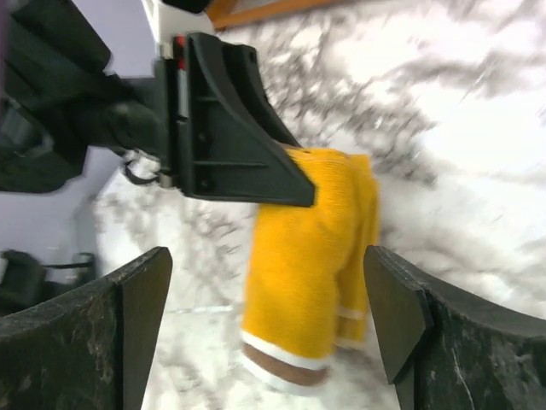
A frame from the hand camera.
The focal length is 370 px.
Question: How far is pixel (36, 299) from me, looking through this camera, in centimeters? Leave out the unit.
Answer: 48

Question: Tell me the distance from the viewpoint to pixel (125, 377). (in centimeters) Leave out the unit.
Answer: 10

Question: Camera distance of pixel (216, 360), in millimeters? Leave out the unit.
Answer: 350

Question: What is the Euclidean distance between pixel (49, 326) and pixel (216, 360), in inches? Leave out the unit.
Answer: 12

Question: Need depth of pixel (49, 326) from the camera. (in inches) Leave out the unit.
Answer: 3

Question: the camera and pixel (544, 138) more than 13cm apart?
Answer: Yes

